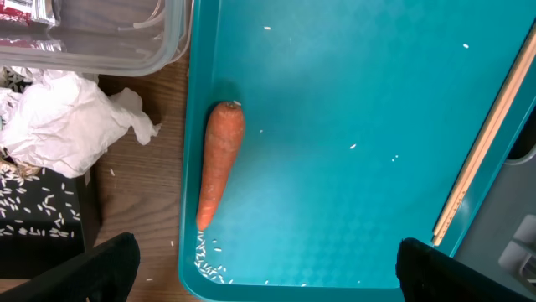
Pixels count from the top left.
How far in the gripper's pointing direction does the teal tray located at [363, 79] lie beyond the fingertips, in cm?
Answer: 16.4 centimetres forward.
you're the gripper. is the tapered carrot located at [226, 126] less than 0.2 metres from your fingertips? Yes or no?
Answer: Yes.
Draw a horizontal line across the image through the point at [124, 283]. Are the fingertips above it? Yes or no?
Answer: Yes.
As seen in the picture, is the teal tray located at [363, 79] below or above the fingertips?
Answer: In the picture, the teal tray located at [363, 79] is above the fingertips.
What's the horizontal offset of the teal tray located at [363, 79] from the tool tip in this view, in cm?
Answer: 8.2 centimetres to the right, roughly.
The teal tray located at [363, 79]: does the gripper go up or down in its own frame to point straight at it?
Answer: Shift up.
